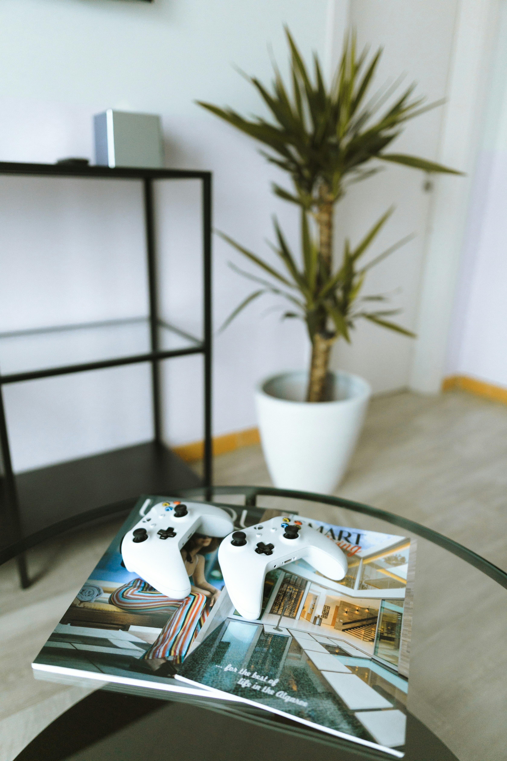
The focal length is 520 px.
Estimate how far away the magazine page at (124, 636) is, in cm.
68.0
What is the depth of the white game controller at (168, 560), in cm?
80.0
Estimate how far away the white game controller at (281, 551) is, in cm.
78.1
